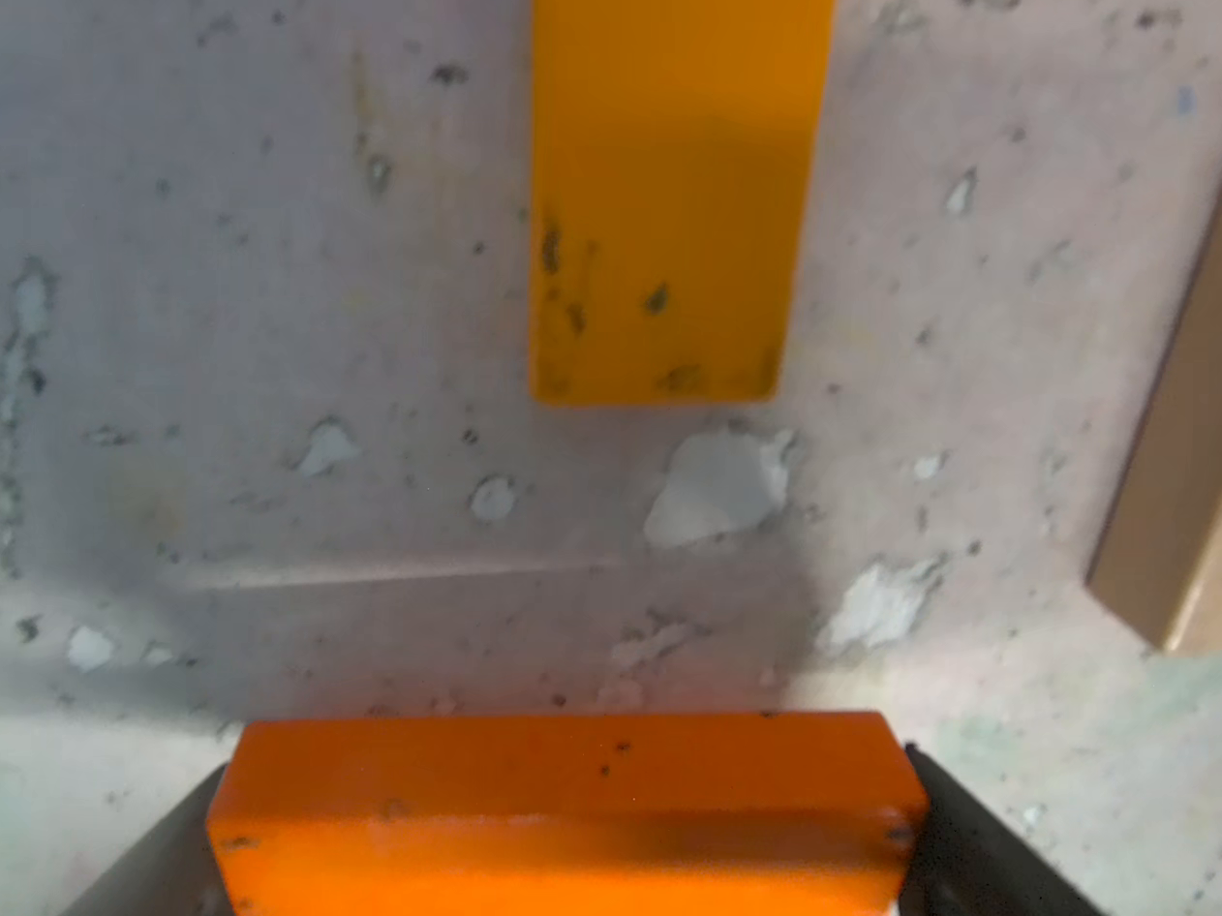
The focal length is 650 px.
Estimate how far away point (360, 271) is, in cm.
7.7
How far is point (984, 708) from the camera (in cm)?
11.2
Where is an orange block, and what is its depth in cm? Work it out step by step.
Pixel: (740, 825)
Edge pixels: (208, 824), (922, 824)
Span in pixels = 922 - 208 = 714 px
Actual span ~ 8.7 cm
Depth = focal length * actual span / span in pixels = 650 * 8.7 / 714 = 7.9 cm
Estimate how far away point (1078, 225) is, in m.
0.081
